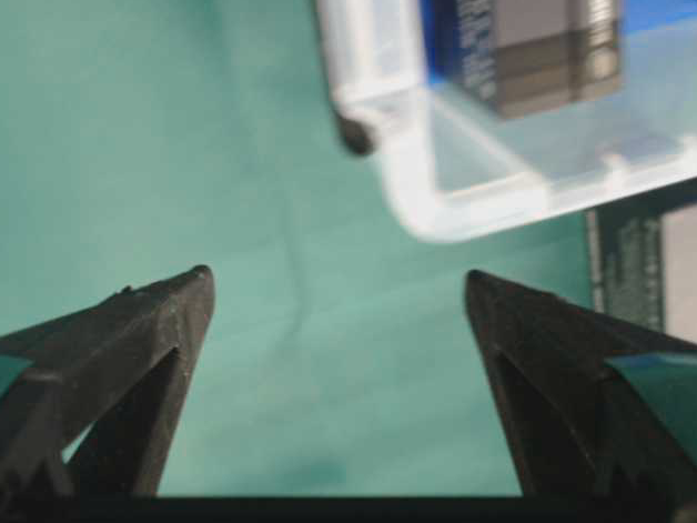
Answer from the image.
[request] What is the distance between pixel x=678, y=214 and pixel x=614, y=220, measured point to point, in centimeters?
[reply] The estimated distance from pixel x=614, y=220 to pixel x=678, y=214 is 5.1 centimeters.
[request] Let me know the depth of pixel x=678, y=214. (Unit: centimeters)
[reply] From the lens, pixel x=678, y=214 is about 37.4 centimeters away.
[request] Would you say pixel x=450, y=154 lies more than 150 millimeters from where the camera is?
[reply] yep
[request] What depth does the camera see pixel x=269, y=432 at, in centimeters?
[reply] The camera sees pixel x=269, y=432 at a depth of 46.5 centimeters.
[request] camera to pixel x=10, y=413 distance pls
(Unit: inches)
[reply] The z-distance from the camera to pixel x=10, y=413 is 3.5 inches.
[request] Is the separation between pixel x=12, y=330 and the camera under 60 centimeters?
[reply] yep
